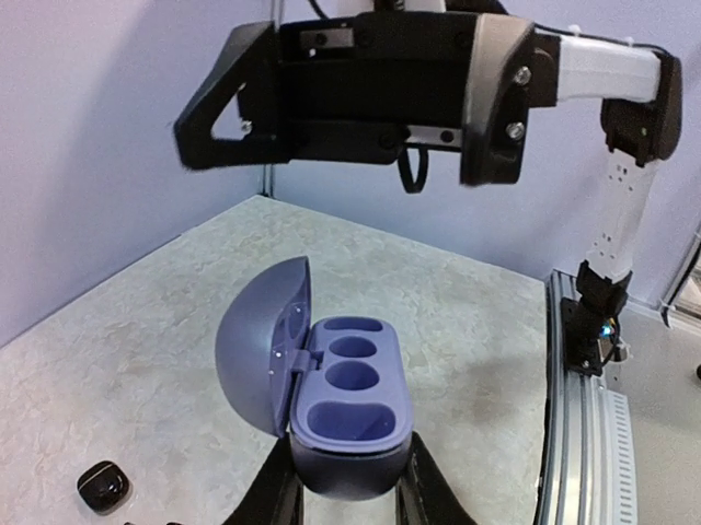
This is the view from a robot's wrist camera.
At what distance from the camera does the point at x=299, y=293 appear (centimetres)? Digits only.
9

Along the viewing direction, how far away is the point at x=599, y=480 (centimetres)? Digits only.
32

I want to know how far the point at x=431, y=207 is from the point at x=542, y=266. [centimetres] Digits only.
28

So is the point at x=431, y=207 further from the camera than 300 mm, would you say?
yep

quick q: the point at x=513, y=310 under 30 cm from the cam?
nope

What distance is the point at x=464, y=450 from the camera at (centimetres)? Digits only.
37

